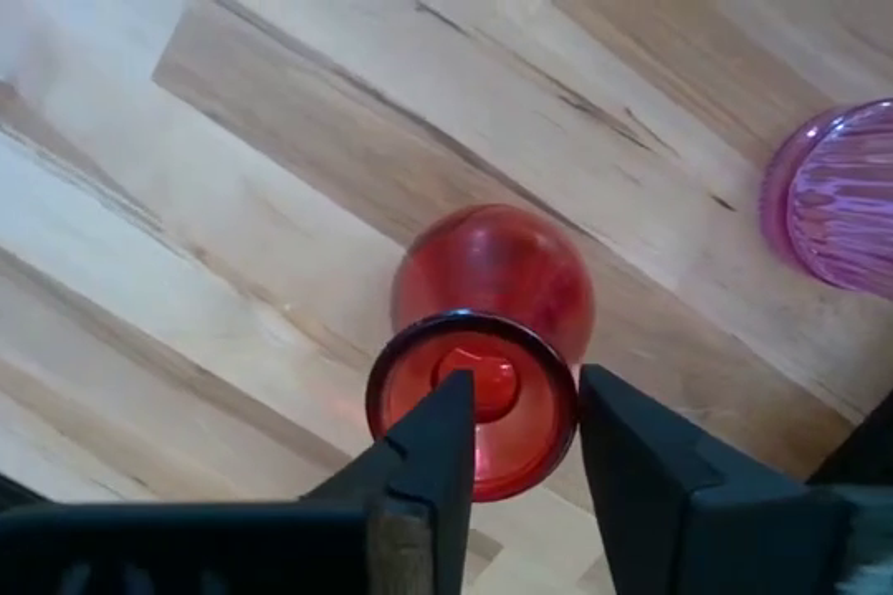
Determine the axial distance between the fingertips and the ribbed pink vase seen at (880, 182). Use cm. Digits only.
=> 5.9
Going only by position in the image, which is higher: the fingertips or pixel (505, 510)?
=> the fingertips
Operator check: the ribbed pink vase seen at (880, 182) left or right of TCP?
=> right
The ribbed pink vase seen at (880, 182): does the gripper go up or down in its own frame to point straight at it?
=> up
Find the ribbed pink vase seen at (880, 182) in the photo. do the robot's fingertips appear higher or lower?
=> lower
